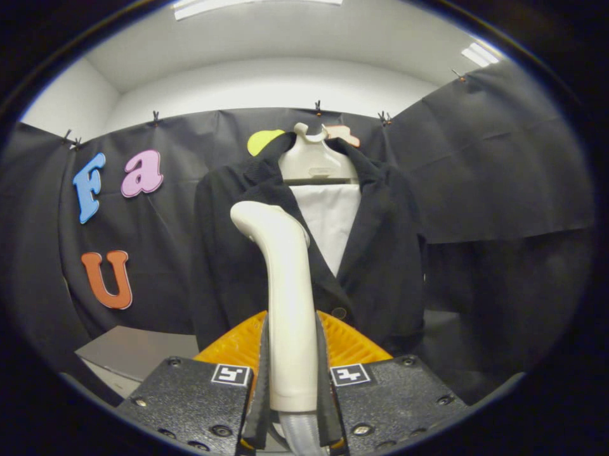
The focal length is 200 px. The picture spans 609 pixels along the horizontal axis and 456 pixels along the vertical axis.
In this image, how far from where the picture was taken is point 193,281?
25.5 centimetres

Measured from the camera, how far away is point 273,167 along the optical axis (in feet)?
0.979

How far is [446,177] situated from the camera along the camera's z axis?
2.130ft

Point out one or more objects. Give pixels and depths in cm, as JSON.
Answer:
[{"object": "booth beneath white walls", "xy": [276, 82], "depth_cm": 84.8}, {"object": "steamer", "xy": [285, 285], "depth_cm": 12.5}, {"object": "jacket", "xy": [378, 253], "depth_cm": 31.6}]

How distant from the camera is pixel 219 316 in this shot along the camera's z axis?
0.242 metres

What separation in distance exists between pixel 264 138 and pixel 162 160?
43.9 centimetres

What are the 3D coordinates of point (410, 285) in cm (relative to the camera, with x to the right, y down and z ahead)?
(19.3, 11.7, 31.9)

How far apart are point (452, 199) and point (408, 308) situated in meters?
0.588

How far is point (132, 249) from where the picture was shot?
572mm

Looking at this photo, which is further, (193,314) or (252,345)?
(193,314)

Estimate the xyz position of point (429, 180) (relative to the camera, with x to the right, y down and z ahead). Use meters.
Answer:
(0.546, -0.240, 0.747)

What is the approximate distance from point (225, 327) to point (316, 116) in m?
1.062

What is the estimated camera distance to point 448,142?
0.595 m

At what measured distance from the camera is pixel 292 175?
0.326 meters

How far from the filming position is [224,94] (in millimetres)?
745

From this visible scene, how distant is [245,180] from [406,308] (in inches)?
14.42

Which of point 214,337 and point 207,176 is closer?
point 214,337

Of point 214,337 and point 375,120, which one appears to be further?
point 375,120
